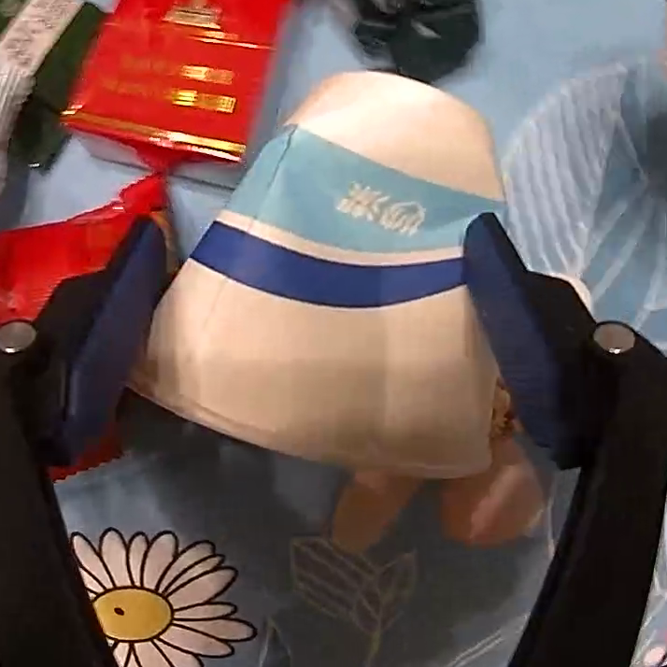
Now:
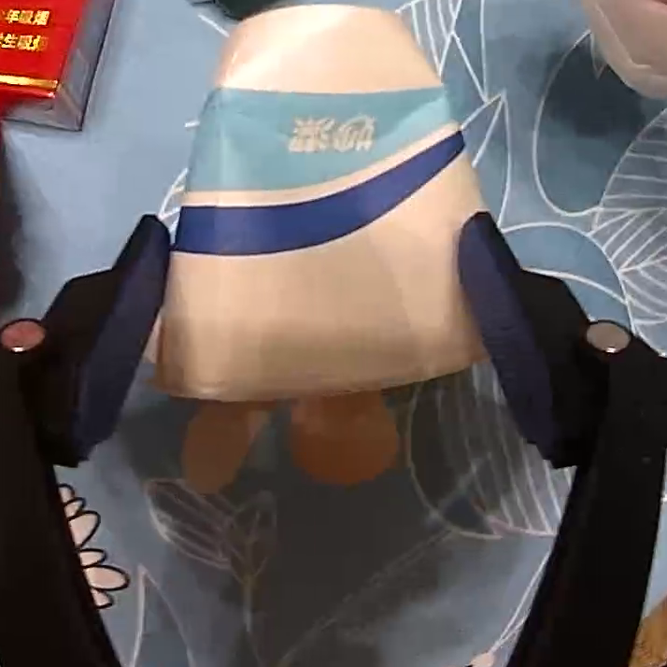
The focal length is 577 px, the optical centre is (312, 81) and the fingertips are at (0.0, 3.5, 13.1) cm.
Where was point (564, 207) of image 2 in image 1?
out of view
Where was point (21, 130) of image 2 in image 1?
[188, 187]
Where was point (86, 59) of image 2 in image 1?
[263, 121]
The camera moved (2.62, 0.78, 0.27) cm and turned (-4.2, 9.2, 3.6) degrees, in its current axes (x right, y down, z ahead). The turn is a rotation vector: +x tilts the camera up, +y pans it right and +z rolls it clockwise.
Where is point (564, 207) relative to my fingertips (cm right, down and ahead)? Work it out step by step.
In image 1: out of view, so can't triangulate
Depth by eye ≈ 16.3 cm
Right of the camera ≈ 7.8 cm
Down from the camera ≈ 3.9 cm
From the fingertips = (right, down, depth) - fingertips = (7.8, 3.9, 16.3) - (0.0, 3.5, 13.1) = (7.8, 0.4, 3.2) cm
Is that point where the fingertips would close? no
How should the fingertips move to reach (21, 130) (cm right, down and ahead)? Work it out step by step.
In image 1: (188, 187)
Lens distortion: too large to triangulate
Depth by eye ≈ 15.8 cm
Right of the camera ≈ -8.8 cm
Down from the camera ≈ 1.5 cm
From the fingertips = (right, down, depth) - fingertips = (-8.8, 1.5, 15.8) - (0.0, 3.5, 13.1) = (-8.8, -2.0, 2.7) cm
Is that point where the fingertips would close? no
